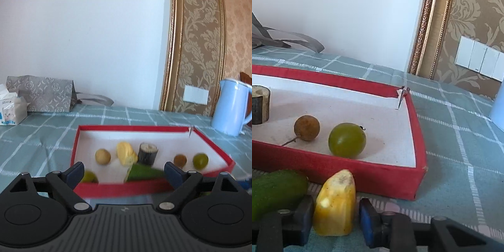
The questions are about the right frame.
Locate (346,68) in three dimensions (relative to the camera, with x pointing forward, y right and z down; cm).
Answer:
(52.7, -7.0, -13.5)

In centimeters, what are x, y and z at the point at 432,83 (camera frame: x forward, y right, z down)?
(58.8, 14.4, -10.9)

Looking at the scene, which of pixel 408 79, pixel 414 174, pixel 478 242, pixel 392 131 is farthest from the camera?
pixel 408 79

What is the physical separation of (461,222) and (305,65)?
0.43 m

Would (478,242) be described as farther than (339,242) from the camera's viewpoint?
No

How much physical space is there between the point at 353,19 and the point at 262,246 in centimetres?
78.0

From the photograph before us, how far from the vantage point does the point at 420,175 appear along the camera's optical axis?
179mm

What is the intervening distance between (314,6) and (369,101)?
22.29 inches

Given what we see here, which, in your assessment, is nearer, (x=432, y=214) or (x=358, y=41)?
(x=432, y=214)

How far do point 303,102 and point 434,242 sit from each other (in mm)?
273

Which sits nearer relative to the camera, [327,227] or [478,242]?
[478,242]

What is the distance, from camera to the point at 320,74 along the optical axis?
33.6cm

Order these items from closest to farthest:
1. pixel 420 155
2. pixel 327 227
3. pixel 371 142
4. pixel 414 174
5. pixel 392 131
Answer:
1. pixel 327 227
2. pixel 414 174
3. pixel 420 155
4. pixel 371 142
5. pixel 392 131

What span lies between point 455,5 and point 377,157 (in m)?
0.58

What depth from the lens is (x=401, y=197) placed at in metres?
0.19

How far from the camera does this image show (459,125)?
1.275 feet

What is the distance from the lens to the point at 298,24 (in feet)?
2.44

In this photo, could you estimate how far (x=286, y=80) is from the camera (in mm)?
332

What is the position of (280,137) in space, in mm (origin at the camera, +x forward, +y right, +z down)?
(229, -102, 11)

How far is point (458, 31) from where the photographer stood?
0.63 m

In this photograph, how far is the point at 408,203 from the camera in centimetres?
19.6

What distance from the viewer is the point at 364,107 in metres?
0.33

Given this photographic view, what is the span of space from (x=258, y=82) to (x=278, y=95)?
0.178 feet
